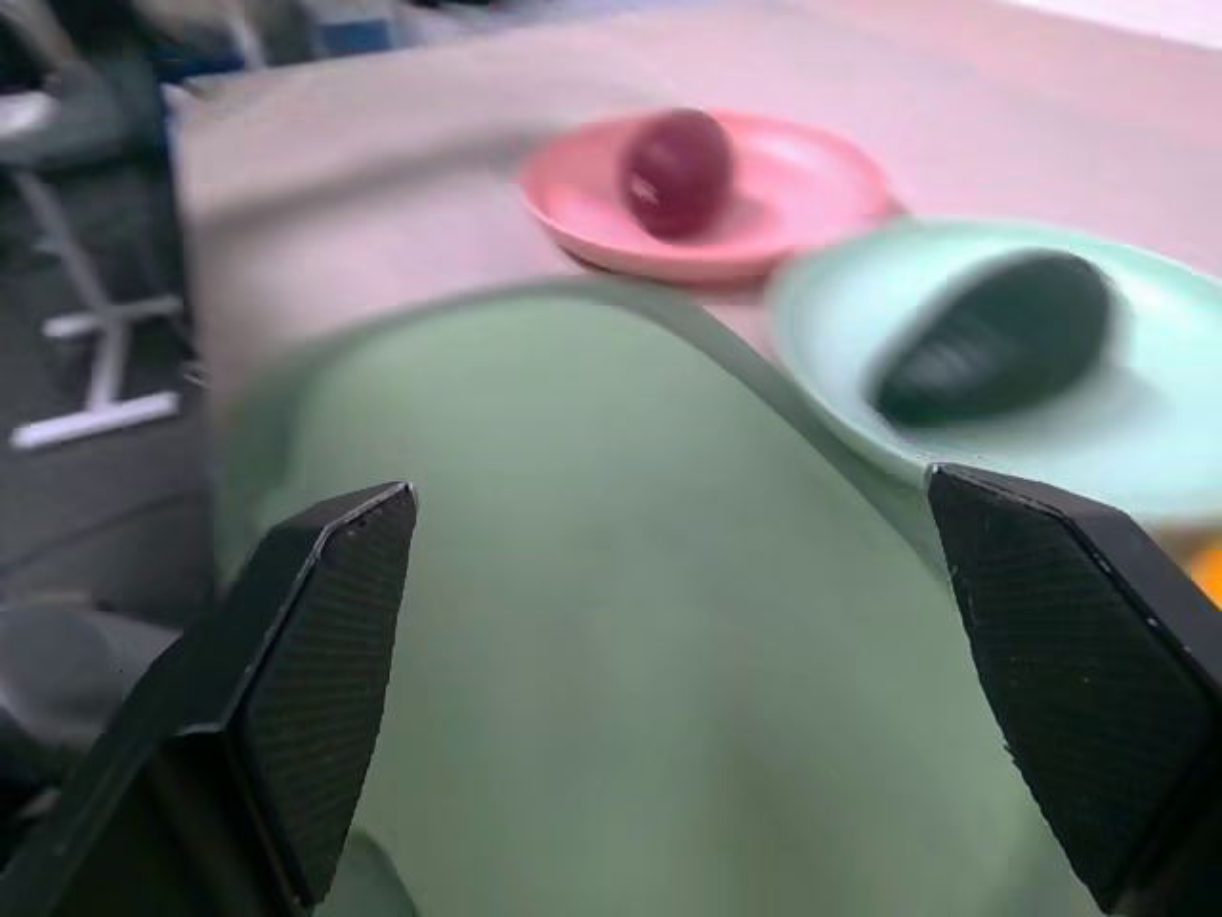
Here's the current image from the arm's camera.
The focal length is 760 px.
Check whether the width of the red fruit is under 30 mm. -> no
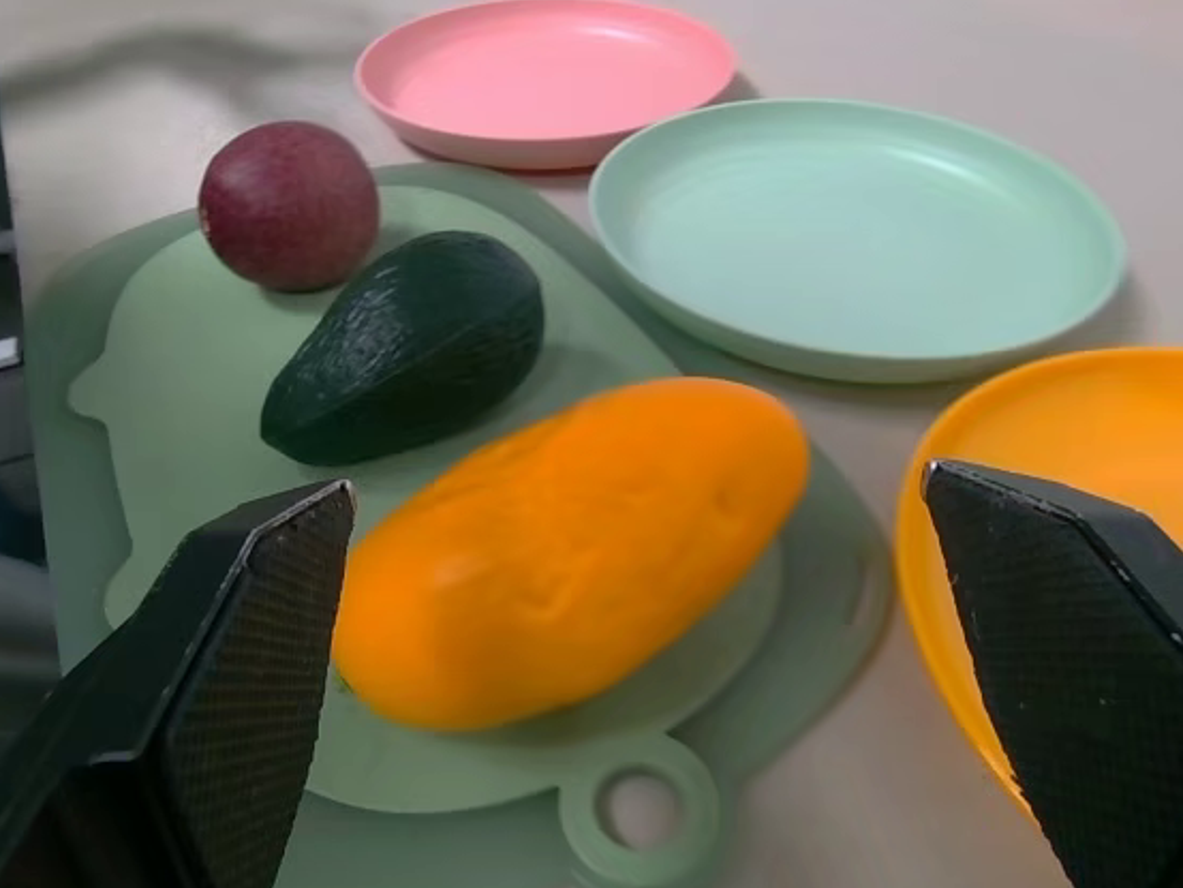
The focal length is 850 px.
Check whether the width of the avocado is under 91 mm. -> yes
